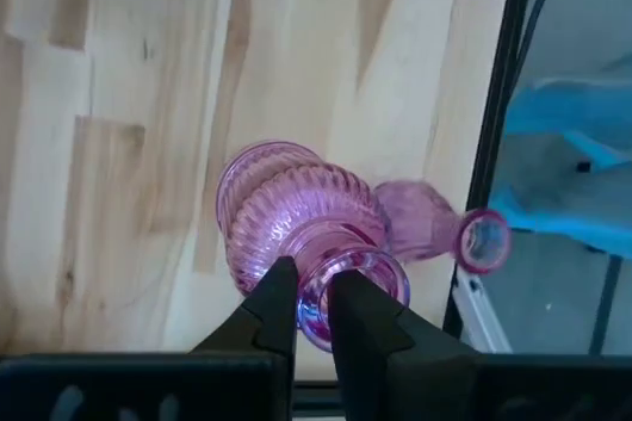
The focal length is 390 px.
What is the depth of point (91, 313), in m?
0.266
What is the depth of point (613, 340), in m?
1.515
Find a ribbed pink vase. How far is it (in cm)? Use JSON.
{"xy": [299, 211], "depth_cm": 12.4}
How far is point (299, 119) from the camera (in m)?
0.290
